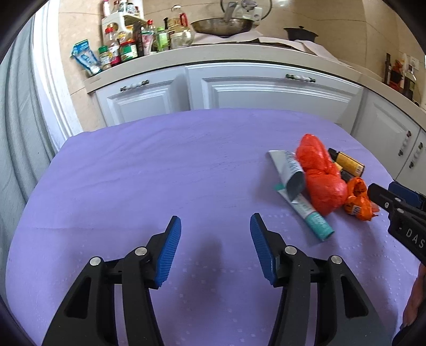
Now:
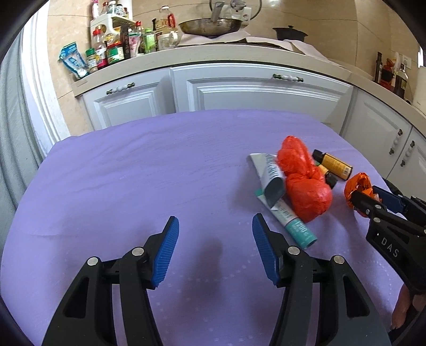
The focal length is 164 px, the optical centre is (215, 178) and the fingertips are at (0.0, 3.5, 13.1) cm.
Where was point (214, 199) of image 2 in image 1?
[235, 193]
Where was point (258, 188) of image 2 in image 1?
[278, 183]
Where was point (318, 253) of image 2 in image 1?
[332, 246]
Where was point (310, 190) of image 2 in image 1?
[328, 184]
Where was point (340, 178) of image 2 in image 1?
[353, 175]
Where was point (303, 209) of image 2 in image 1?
[321, 203]
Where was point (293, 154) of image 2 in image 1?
[312, 151]
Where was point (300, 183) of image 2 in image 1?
[318, 178]
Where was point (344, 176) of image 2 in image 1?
[357, 174]
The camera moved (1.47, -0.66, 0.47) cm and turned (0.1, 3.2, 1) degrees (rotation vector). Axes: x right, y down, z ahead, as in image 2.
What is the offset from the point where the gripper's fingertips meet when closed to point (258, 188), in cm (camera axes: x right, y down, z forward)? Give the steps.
In image 1: (278, 183)
Lens distortion: too large to triangulate
Depth by eye ≈ 19.0 cm
Right of the camera ≈ 5.2 cm
Down from the camera ≈ 1.2 cm
From the fingertips = (right, down, depth) - fingertips = (5.2, 1.2, 19.0) - (0.0, 3.5, 13.1) = (5.2, -2.3, 5.9) cm
Between the fingers? no
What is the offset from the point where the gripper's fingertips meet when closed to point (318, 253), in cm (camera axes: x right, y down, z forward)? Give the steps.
In image 1: (332, 246)
Lens distortion: large, but it has little effect on this depth
With the camera's turn undone = (332, 246) rotated by (-0.1, -3.2, -1) degrees = (320, 242)
Shift in y = 242 - 253 = -11 px
Pixels from centre = 242 - 178 = 64 px
Depth = (focal length × move down - pixels from centre × move ahead) / shift = (164 × (-0.66) - 64 × 0.47) / (-11) = (-108.24 - 30.08) / (-11) = -138.32 / (-11) = 12.6 cm
Right of the camera ≈ 10.3 cm
Down from the camera ≈ 7.4 cm
From the fingertips = (right, down, depth) - fingertips = (10.3, 7.4, 12.6) - (0.0, 3.5, 13.1) = (10.3, 3.9, -0.5) cm
Between the fingers? no
